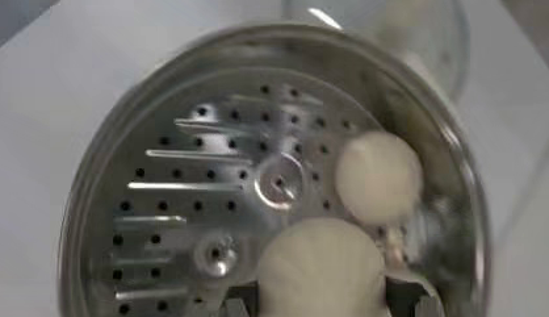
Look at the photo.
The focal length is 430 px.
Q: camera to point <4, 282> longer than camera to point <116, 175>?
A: Yes
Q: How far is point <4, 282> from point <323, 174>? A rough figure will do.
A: 302 mm
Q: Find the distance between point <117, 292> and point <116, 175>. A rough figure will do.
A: 78 mm
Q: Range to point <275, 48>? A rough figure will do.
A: 312 mm
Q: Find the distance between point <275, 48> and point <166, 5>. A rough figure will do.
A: 233 mm
